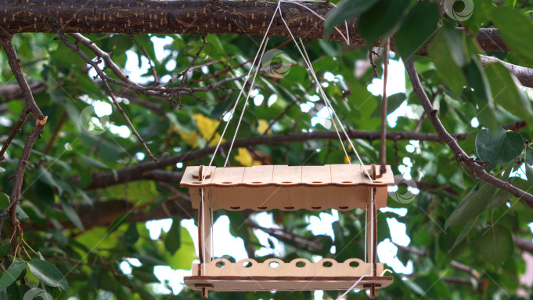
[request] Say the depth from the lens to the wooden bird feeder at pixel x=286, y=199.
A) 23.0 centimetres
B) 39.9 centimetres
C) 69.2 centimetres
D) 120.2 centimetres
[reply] D)
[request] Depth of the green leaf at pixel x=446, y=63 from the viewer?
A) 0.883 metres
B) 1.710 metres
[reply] A)
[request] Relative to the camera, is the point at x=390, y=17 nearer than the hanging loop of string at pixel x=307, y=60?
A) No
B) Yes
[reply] B)
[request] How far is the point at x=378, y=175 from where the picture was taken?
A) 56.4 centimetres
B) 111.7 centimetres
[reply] B)
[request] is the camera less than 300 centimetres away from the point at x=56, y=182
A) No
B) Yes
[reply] B)
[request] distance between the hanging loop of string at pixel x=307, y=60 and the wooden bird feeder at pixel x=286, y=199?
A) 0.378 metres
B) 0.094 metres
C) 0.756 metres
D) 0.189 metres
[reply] D)
